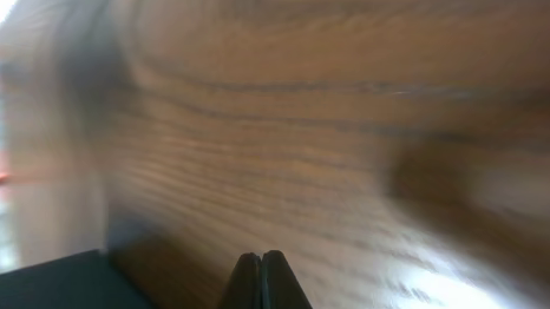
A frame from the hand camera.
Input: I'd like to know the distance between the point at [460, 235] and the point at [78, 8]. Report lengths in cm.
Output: Estimated: 31.4 centimeters.
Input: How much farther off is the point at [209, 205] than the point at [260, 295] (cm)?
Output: by 10.5 centimeters
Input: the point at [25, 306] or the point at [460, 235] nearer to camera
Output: The closer one is the point at [460, 235].
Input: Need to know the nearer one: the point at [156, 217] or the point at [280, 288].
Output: The point at [280, 288], I think.
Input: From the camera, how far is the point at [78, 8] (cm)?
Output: The point at [78, 8] sits about 29.3 centimeters away.
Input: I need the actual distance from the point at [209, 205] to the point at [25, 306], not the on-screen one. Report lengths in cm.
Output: My estimate is 14.7 centimeters.
